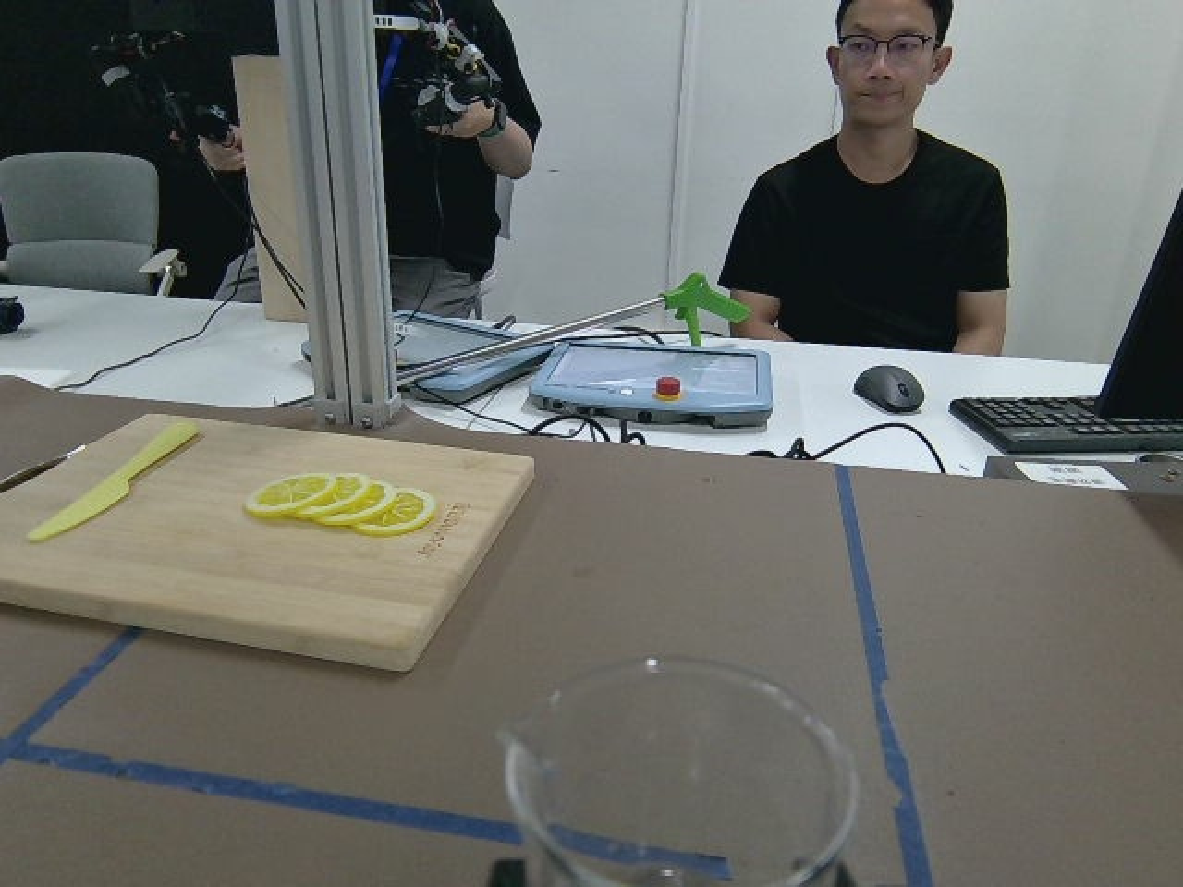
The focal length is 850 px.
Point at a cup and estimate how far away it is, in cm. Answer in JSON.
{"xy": [662, 771], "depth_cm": 16.3}
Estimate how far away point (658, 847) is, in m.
0.159
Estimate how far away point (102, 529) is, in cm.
52.9
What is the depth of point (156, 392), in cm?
107.9
